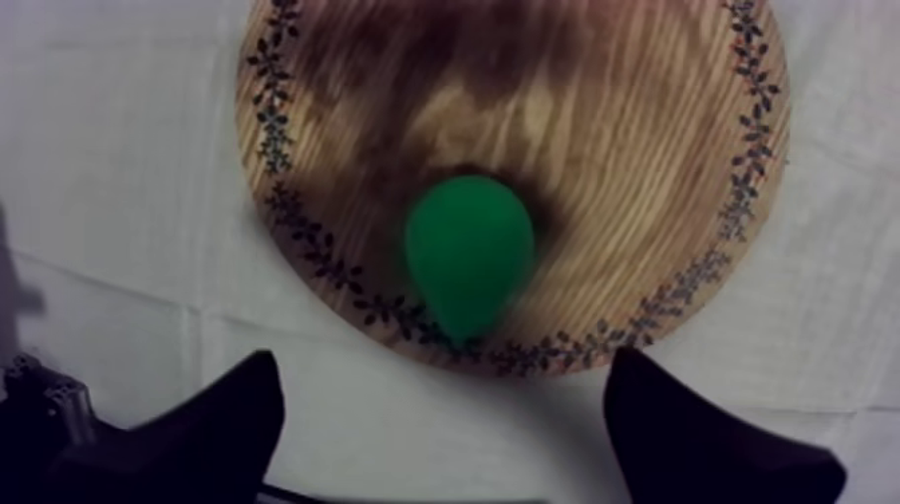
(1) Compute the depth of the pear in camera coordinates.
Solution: Approximately 23.1 centimeters.
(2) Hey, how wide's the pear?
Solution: Approximately 6.2 centimeters.
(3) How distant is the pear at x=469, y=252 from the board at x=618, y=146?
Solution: Approximately 10.0 centimeters.
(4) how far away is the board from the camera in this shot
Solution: Approximately 26.0 centimeters.
